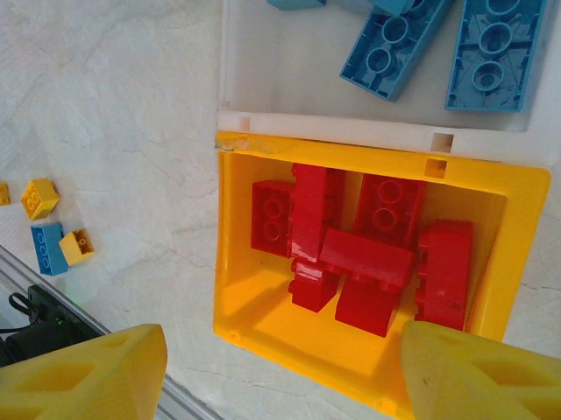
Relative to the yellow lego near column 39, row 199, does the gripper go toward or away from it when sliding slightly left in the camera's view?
Toward.
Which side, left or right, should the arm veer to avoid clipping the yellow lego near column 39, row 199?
Right.
